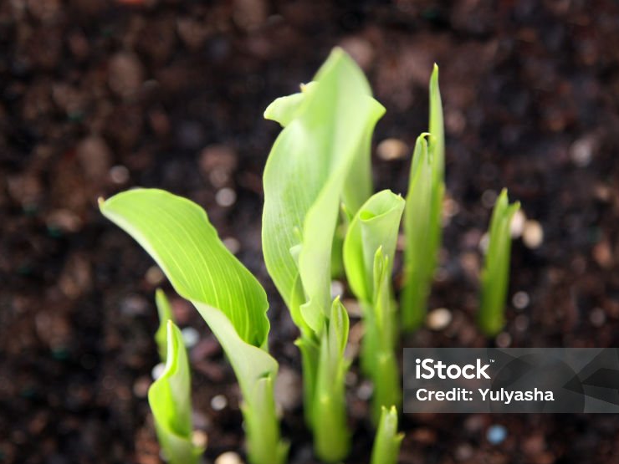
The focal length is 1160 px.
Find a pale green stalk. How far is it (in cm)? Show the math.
Position in the image: (423, 215)
Opposite edges: (411, 330), (436, 66)
Span in pixels = sqrt((436 - 411)**2 + (330 - 66)**2) = 265 px
Actual span ~ 7.2 cm
Distance = focal length * actual span / span in pixels = 1160 * 7.2 / 265 = 31.5 cm
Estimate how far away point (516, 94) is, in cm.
41.4
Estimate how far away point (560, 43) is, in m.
0.423
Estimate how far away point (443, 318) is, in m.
0.372
